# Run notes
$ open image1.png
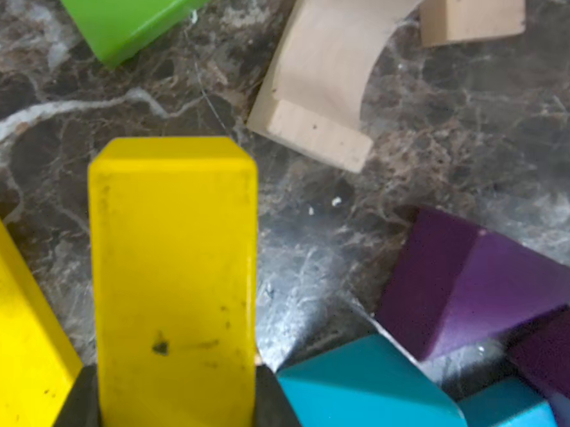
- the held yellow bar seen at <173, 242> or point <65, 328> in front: The held yellow bar seen at <173, 242>
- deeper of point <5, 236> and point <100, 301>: Point <5, 236>
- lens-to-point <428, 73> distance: 6.2 inches
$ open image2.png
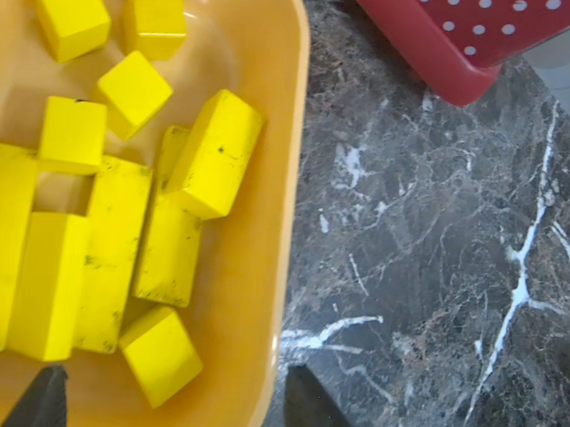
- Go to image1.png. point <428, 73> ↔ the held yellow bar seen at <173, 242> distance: 4.7 inches
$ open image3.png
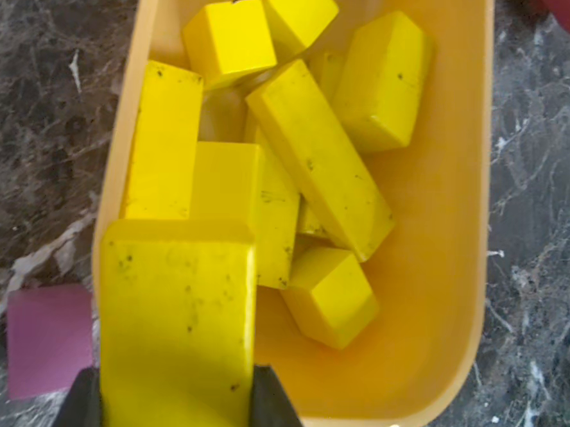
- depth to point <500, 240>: 13.1 inches
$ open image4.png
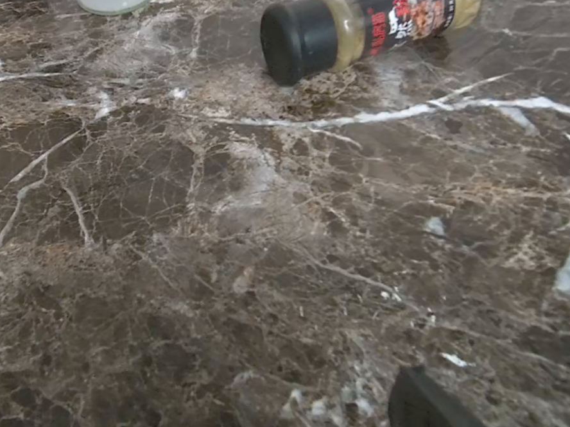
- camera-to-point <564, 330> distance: 7.5 inches
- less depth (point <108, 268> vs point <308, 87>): Point <108, 268>
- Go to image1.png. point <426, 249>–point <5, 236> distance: 5.4 inches
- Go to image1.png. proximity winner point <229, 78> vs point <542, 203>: Point <229, 78>
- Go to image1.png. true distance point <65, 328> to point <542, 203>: 6.8 inches
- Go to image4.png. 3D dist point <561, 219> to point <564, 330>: 1.8 inches
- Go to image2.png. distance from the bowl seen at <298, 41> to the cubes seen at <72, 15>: 4.7 inches
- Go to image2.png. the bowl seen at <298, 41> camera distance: 8.9 inches
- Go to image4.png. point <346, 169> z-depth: 8.5 inches
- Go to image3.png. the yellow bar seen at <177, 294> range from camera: 3.1 inches
